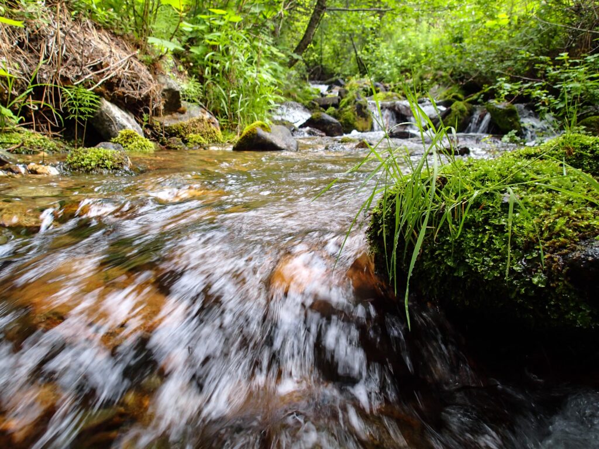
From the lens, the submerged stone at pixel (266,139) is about 191.5 centimeters away.
